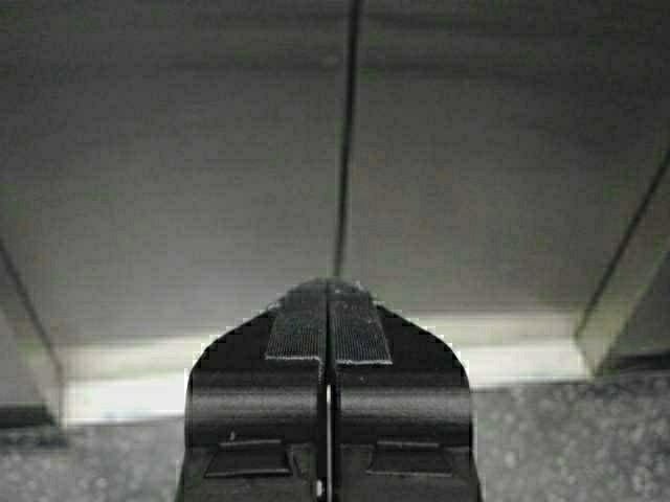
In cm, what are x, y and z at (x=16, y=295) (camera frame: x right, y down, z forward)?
(-46.2, 3.8, 101.2)

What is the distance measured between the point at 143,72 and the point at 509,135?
43.7cm

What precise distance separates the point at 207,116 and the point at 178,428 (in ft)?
1.949

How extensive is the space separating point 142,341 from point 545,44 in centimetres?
76.3

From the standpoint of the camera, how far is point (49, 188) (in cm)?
86.9

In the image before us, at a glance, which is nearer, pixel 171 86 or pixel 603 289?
pixel 171 86

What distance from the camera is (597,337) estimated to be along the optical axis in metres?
1.231

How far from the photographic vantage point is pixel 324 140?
842 millimetres

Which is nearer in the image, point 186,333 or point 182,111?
point 182,111

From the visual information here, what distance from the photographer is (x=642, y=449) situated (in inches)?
48.35

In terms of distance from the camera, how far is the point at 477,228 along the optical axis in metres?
1.004

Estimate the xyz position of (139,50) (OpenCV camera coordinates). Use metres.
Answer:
(-0.201, -0.225, 0.717)

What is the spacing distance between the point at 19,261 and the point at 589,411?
0.988 meters

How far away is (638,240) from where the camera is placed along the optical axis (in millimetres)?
1020

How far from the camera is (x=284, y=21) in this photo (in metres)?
0.705

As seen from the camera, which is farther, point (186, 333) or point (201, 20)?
point (186, 333)

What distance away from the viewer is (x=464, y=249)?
1.043m

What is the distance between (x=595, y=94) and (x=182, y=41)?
473 mm

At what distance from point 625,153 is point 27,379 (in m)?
0.922

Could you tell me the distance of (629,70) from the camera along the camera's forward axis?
790 mm

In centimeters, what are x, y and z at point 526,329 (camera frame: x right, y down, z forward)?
(34.4, 11.0, 125.7)
